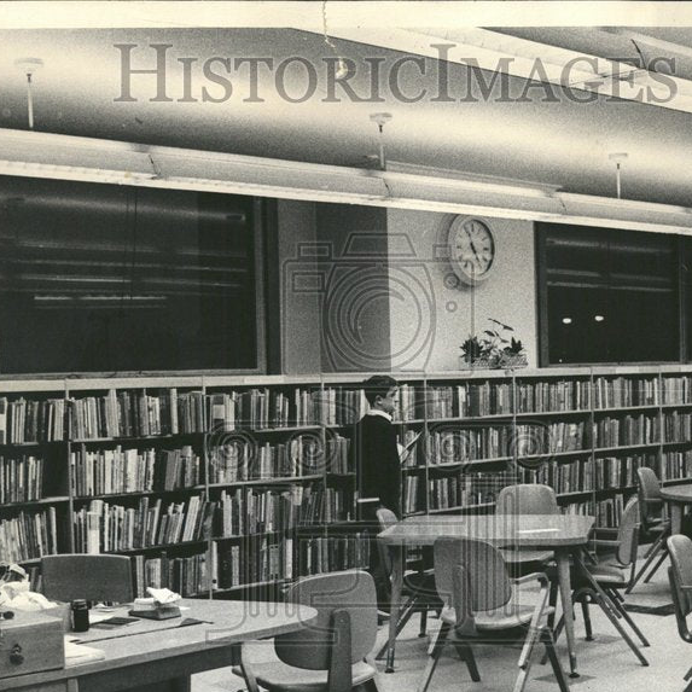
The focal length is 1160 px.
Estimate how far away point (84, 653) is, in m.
3.840
